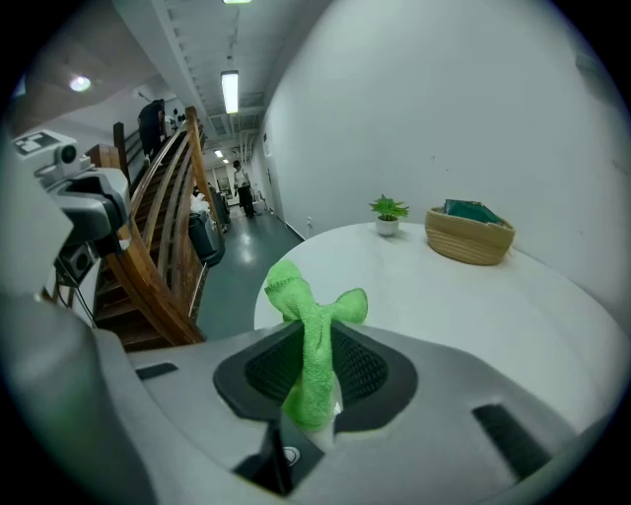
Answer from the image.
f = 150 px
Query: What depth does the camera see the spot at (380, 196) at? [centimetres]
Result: Approximately 67.5 centimetres.
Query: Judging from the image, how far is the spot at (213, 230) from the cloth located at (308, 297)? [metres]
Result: Approximately 2.168 metres.
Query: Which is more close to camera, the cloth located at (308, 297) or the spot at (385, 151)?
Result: The cloth located at (308, 297).
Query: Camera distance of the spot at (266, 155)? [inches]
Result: Approximately 109.6 inches.
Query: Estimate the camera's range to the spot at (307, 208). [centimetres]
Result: Approximately 157.7 centimetres.
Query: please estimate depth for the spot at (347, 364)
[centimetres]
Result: Approximately 7.9 centimetres.
